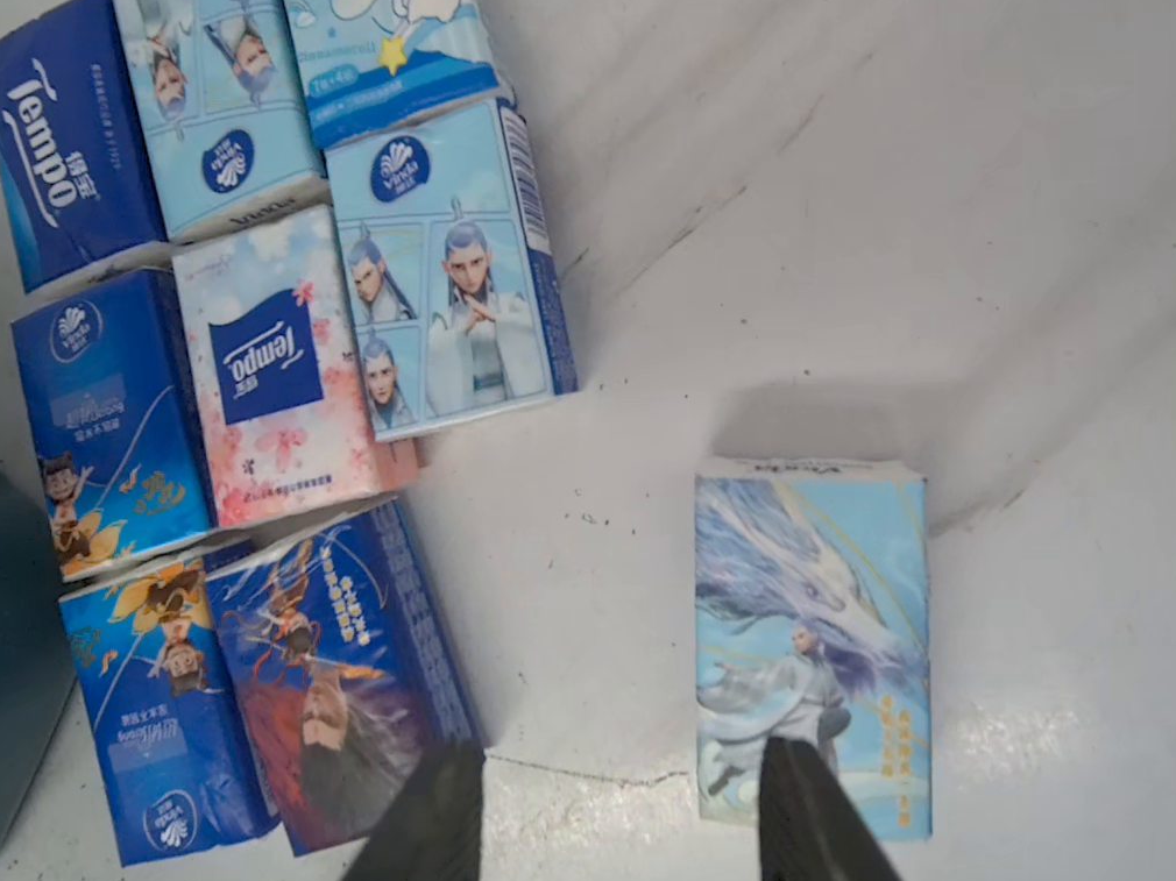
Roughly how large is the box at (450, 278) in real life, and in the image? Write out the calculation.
True size ≈ 7.1 cm
Edges: (420, 122), (477, 416)
Apparent size = √((477 - 420)² + (416 - 122)²) = 299 px
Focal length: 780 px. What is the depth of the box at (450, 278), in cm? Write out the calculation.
Depth = focal length · true size / apparent size = 780 · 7.1 / 299 = 18.5 cm
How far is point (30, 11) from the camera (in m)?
0.270
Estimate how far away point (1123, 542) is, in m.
0.184
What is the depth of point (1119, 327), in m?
0.185
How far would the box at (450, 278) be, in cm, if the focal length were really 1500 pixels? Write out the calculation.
Depth = focal length · true size / apparent size = 1500 · 7.1 / 299 = 35.6 cm
